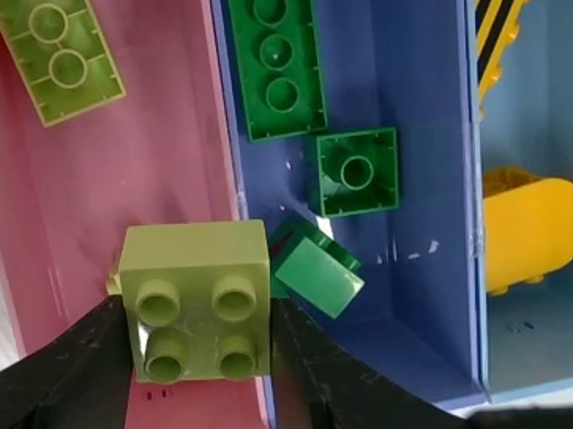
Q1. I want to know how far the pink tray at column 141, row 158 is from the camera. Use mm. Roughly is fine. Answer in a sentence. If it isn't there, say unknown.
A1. I'd say 246 mm.

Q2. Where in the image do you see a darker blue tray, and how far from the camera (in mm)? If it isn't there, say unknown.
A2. column 415, row 46, 210 mm

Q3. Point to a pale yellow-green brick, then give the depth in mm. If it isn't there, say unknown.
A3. column 194, row 300, 137 mm

